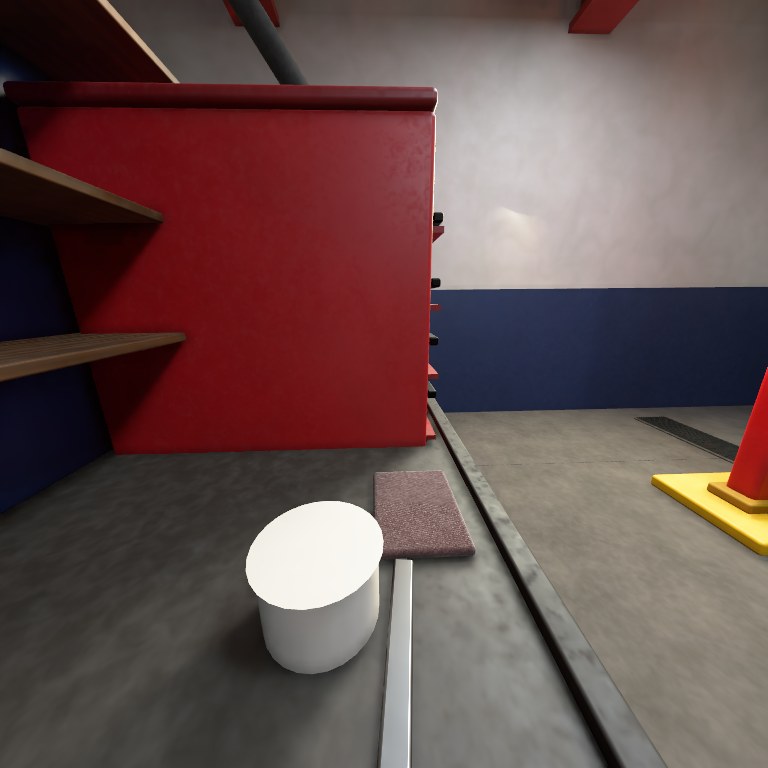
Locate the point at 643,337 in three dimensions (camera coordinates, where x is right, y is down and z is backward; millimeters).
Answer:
(3484, -624, -3997)

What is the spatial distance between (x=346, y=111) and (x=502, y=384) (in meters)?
3.737

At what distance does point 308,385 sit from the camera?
44.50 inches

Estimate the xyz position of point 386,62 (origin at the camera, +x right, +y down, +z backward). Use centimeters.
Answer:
(2.6, -335.0, -310.2)

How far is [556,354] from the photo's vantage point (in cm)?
401.4

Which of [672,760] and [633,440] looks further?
[633,440]

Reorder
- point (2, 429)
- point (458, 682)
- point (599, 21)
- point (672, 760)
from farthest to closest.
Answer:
1. point (599, 21)
2. point (672, 760)
3. point (2, 429)
4. point (458, 682)

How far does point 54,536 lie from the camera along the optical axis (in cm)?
77.0

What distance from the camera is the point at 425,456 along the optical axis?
1142 millimetres

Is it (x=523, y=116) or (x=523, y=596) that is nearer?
(x=523, y=596)

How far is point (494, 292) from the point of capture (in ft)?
12.339

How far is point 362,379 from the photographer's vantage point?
3.714ft

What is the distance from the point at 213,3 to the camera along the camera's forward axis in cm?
292.3

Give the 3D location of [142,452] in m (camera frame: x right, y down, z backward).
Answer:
(-0.956, 0.271, -1.178)

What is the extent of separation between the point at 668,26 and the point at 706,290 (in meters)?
2.896

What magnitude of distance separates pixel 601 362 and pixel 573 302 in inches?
37.58

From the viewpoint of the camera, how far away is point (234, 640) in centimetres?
53.0

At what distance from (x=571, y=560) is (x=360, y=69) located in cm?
475.6

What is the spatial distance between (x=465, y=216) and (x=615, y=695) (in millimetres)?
3992

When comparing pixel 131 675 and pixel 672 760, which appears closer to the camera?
pixel 131 675

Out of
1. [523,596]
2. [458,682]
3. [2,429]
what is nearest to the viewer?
[458,682]

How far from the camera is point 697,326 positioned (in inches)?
156.87

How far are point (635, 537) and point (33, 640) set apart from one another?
2.777 metres
